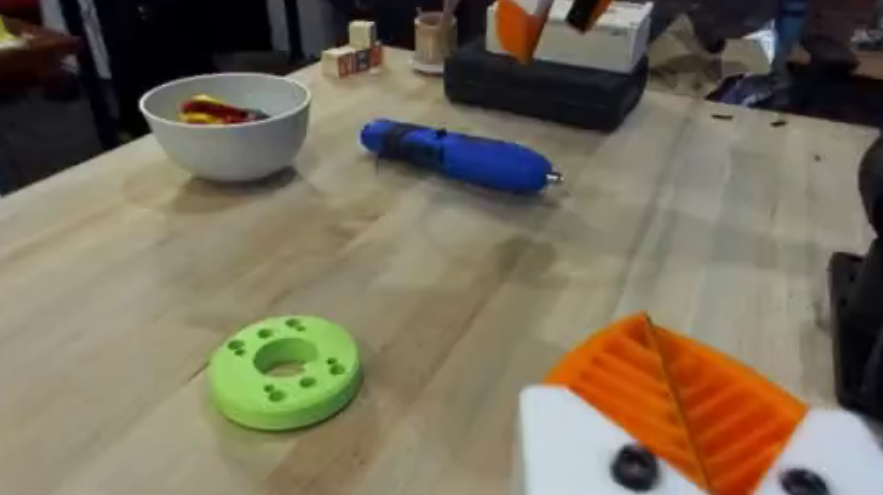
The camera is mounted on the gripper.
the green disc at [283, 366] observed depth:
419 millimetres
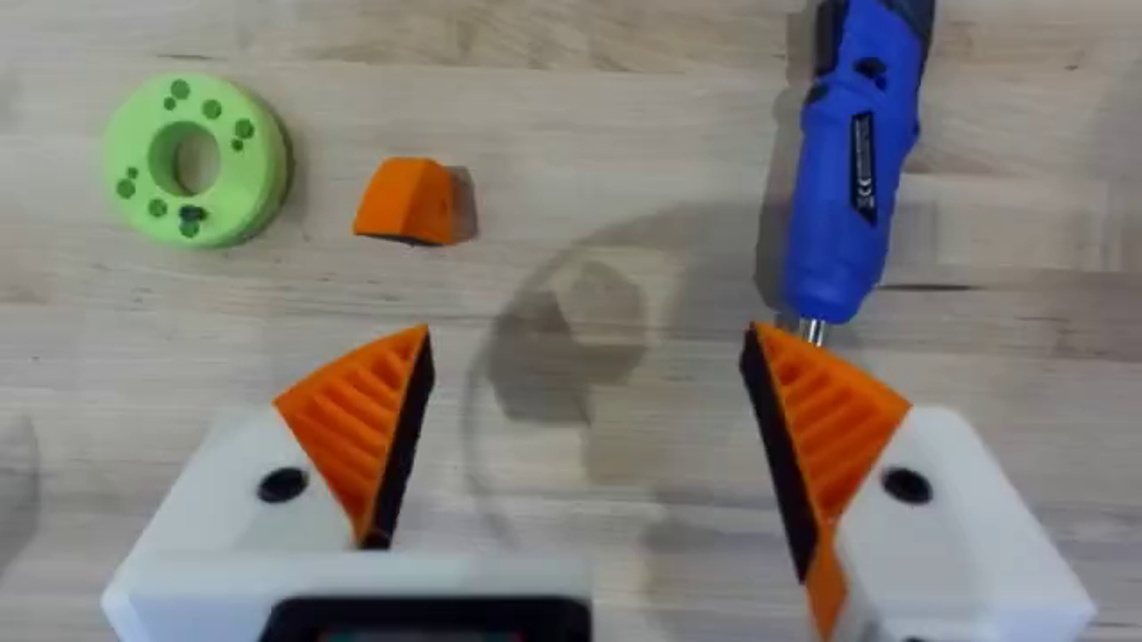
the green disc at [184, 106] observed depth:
327 millimetres
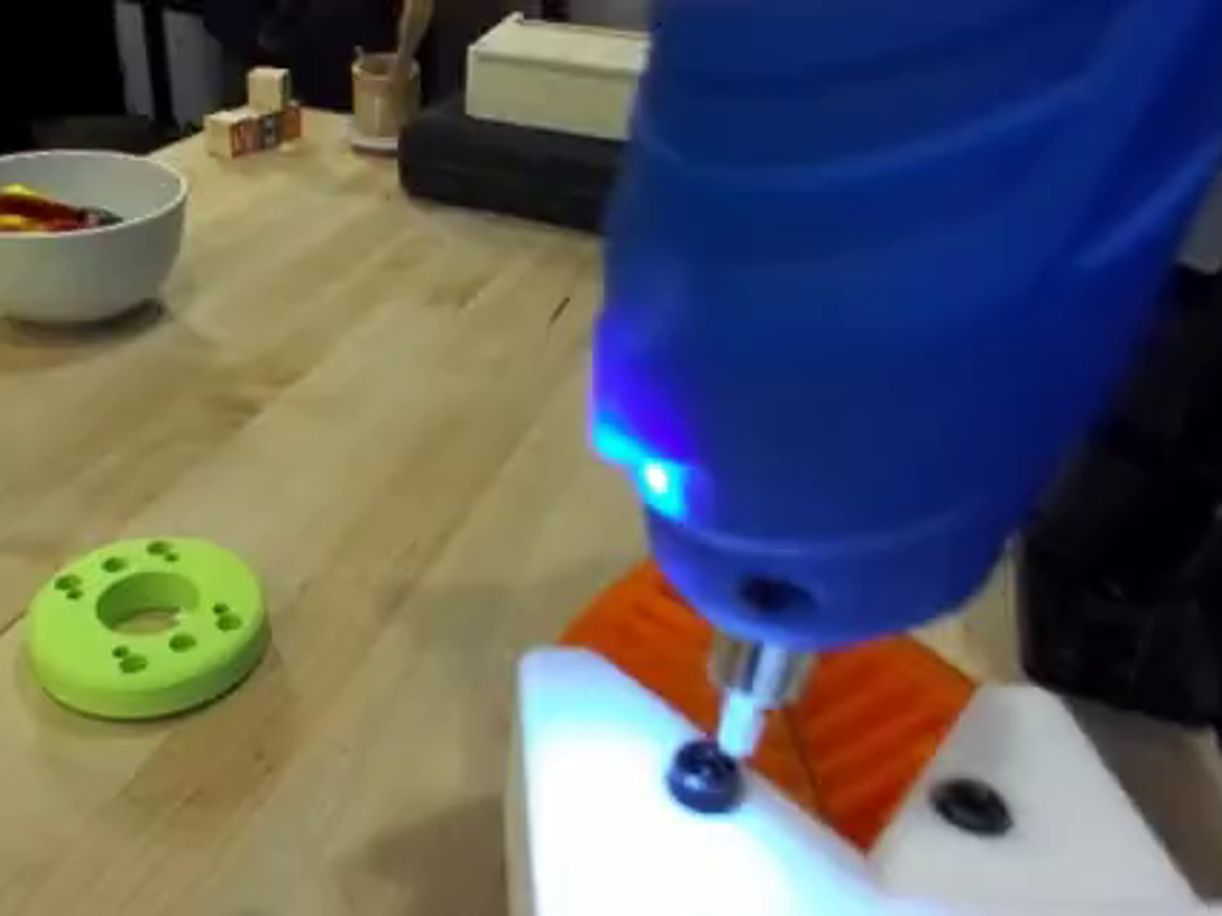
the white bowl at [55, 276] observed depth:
576 millimetres
